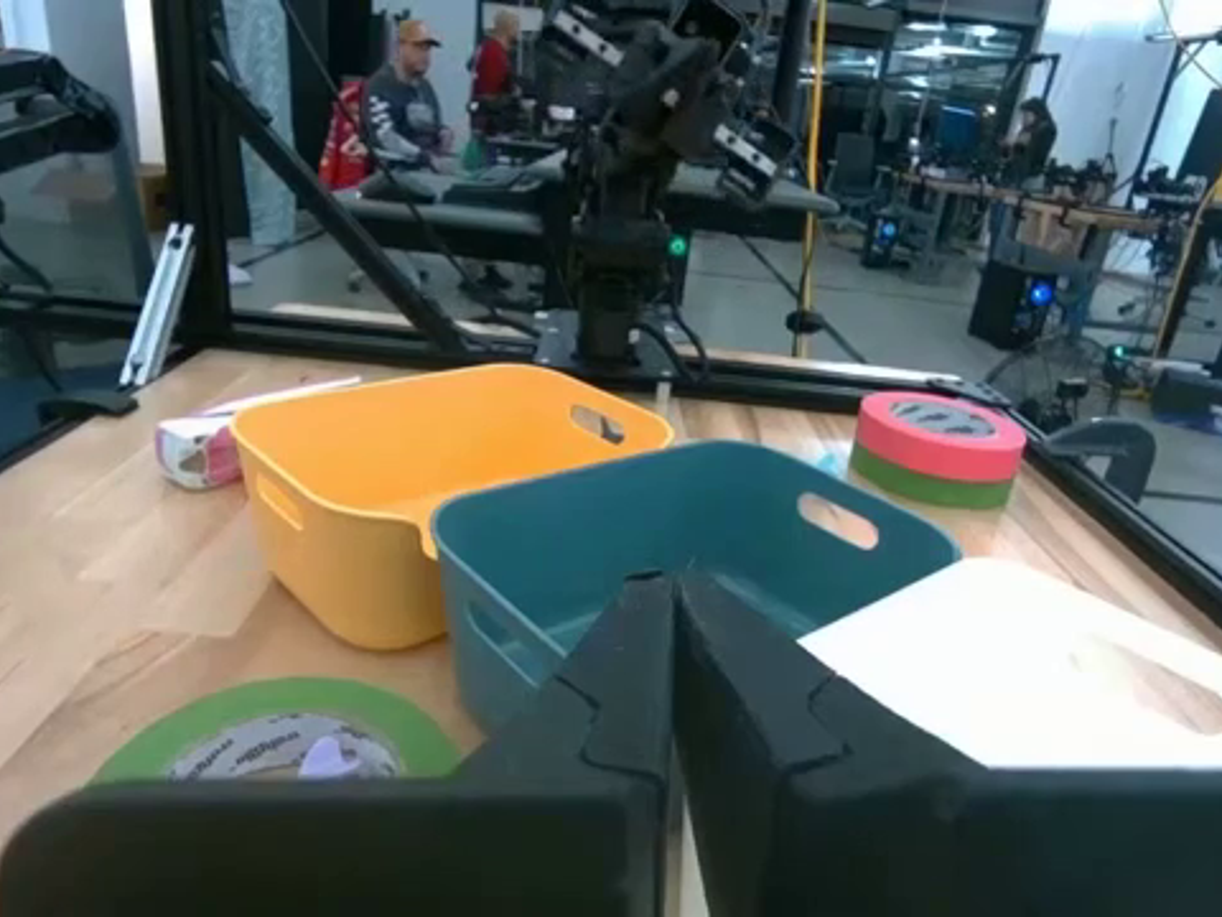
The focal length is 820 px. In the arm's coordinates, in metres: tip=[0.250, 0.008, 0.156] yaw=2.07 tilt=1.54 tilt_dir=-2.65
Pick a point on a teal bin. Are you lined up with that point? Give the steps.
Teal bin: at (543, 538)
Where the gripper would land, going straight down: below the image
Error right in the image ≈ -0.022 m
Error up in the image ≈ 0.242 m
Image right, in the arm's axes = (cos(yaw), sin(yaw)) = (cos(2.07), sin(2.07)) = (-0.479, 0.878)
Image up, in the arm's axes = (-sin(yaw), cos(yaw)) = (-0.878, -0.479)
Move = error right × image right + error up × image up = -0.022 × (-0.479, 0.878) + 0.242 × (-0.878, -0.479) = (-0.202, -0.135) m
Goal = tip + move = (0.250, 0.008) + (-0.202, -0.135) = (0.048, -0.127) m
Length of the move = √((-0.202)² + (-0.135)²) = 0.243 m
Lined up (within 0.02 m)? 0.243 ≥ 0.02, so no
